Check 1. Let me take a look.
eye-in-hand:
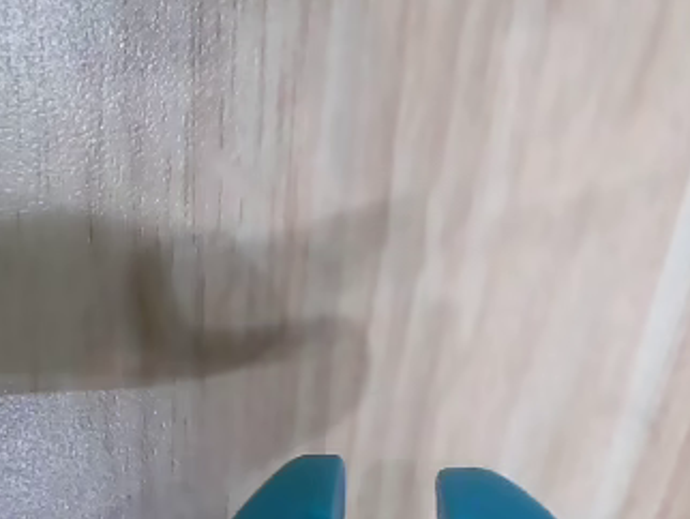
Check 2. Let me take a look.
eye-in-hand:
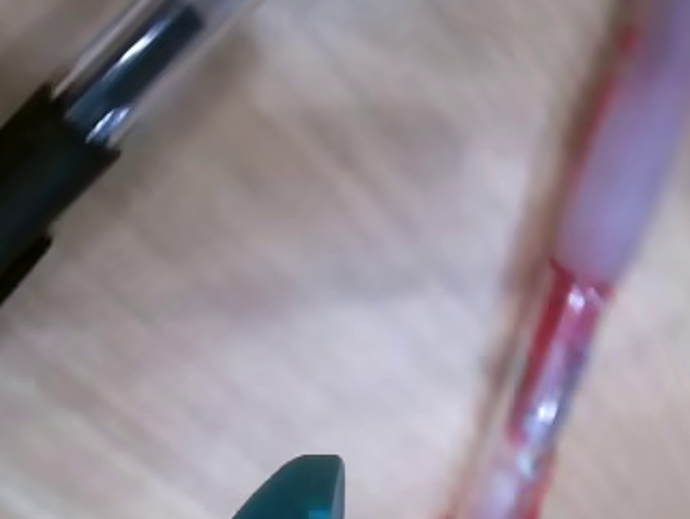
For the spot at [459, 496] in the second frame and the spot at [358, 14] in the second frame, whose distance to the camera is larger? The spot at [459, 496] in the second frame
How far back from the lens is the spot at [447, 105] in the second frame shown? 15 cm
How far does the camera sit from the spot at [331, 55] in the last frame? 14 cm
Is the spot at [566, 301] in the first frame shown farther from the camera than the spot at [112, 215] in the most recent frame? Yes
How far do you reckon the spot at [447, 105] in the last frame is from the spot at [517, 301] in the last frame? 5 cm
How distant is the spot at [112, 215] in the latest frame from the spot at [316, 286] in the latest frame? 5 cm
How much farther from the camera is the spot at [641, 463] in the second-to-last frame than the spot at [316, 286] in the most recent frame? 8 cm
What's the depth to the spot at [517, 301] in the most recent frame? 18 cm
